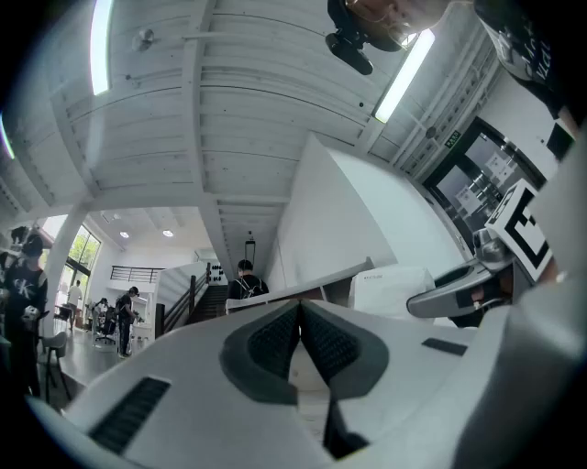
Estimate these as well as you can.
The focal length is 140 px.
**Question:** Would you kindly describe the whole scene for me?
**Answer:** This is a wide-angle view of a bright indoor space with a white beamed ceiling and long strip lights. Dark gripper jaws are in the foreground, with a person leaning in at the upper right. Several other people are in the background, near a staircase and large windows.

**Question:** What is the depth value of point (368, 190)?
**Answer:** 870 mm.

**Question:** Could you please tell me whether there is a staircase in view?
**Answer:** Yes, there is.

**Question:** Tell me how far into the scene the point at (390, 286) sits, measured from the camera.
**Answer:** 157 mm.

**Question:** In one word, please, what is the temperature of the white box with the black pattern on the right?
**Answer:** Unknown

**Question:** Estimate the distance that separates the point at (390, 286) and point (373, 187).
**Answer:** 1008 mm.

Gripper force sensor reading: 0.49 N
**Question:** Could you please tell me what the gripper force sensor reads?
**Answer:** 0.49 N

